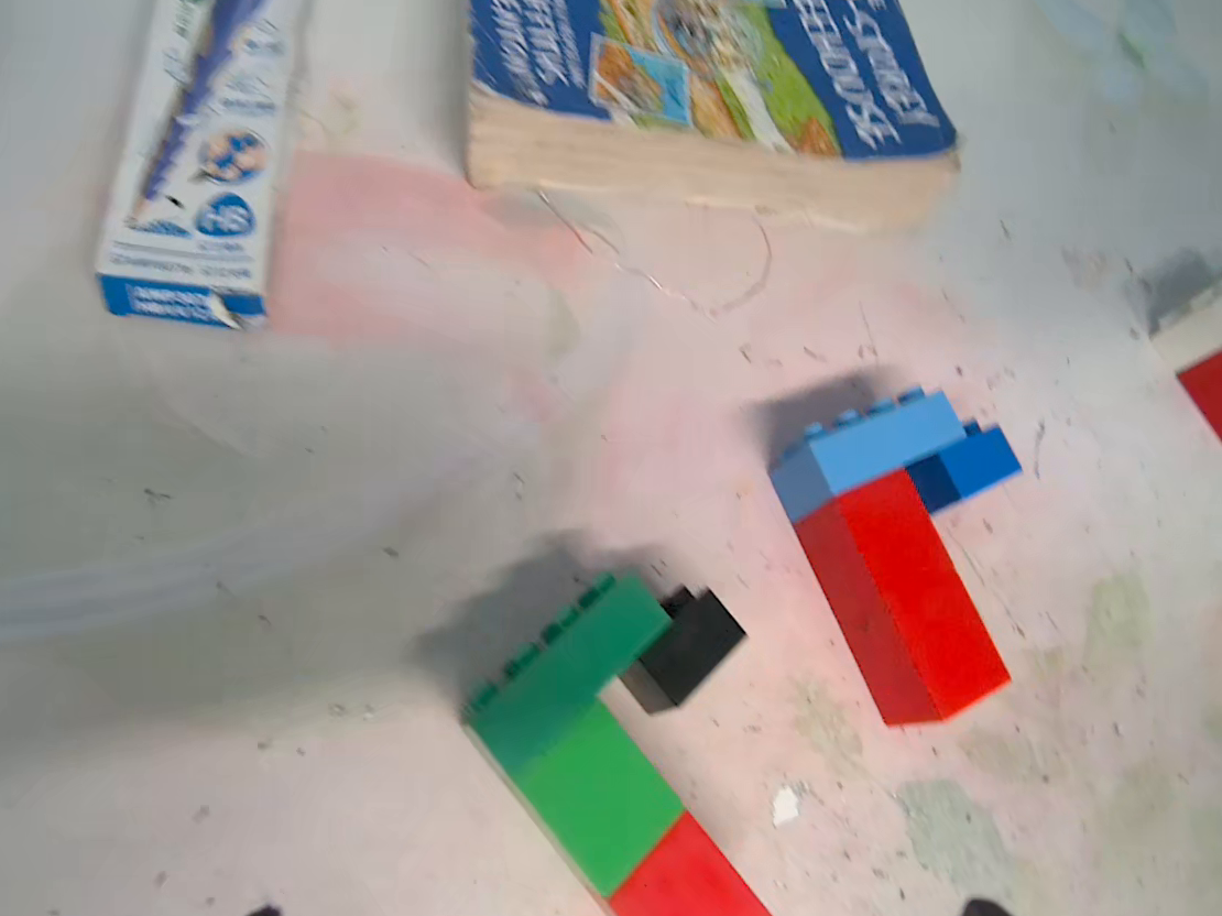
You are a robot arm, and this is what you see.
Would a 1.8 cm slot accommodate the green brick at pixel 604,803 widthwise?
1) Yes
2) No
2
